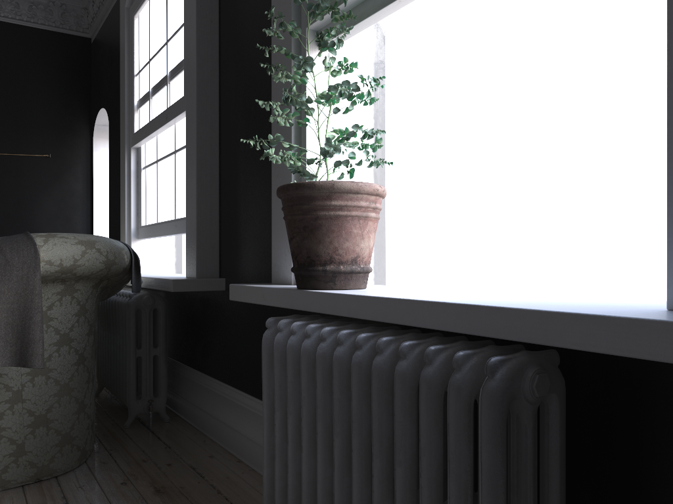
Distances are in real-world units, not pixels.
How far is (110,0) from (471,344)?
5667 mm

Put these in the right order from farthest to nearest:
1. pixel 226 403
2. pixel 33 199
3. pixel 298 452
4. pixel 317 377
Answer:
pixel 33 199, pixel 226 403, pixel 298 452, pixel 317 377

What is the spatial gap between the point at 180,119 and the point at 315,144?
172cm

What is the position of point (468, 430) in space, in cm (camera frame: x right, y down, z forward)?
(27, 34, 118)

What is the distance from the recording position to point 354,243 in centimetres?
186

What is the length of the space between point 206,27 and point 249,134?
2.54 feet

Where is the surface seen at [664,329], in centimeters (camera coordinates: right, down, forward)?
(51, 10, 91)

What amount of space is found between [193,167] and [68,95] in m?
4.07

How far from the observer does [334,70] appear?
2050 mm

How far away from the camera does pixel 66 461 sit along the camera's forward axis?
275 cm

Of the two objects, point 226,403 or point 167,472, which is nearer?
point 167,472

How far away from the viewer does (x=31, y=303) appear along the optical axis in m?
2.39

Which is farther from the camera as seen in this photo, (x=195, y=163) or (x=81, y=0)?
(x=81, y=0)

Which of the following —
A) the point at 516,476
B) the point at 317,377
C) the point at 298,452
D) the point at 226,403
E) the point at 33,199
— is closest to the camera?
the point at 516,476

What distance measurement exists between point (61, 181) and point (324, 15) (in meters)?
5.20

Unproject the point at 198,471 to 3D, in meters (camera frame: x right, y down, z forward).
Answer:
(-0.66, 0.99, 2.78)

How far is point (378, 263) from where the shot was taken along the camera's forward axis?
2533 millimetres

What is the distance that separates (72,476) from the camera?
8.94ft

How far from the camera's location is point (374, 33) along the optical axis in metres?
2.52

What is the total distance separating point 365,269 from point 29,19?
19.8 feet

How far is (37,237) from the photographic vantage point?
2491mm

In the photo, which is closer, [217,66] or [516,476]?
[516,476]

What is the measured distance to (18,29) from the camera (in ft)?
20.2
